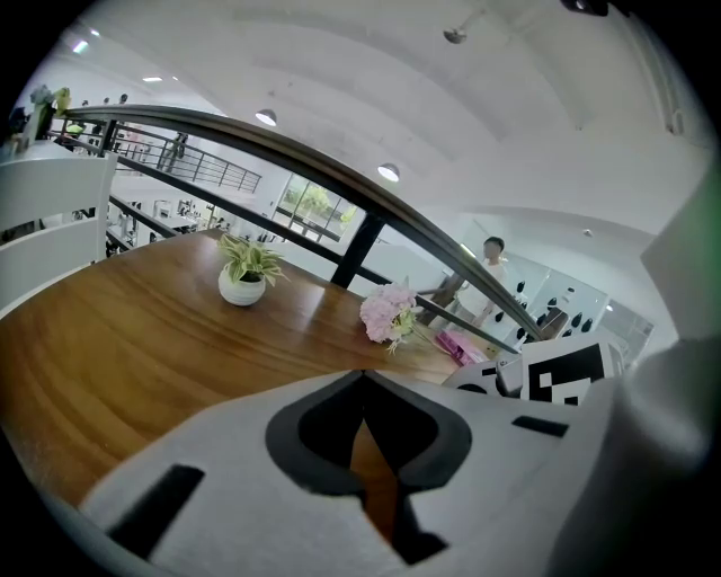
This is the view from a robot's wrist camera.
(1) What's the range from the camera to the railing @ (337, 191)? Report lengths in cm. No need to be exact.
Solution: 42cm
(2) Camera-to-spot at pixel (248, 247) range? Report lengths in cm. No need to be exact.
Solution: 18cm
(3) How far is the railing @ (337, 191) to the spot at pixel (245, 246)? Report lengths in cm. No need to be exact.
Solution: 32cm
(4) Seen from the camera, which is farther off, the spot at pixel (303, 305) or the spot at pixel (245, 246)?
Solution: The spot at pixel (303, 305)
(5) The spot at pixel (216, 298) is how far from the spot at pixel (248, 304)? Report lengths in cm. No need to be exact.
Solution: 4cm
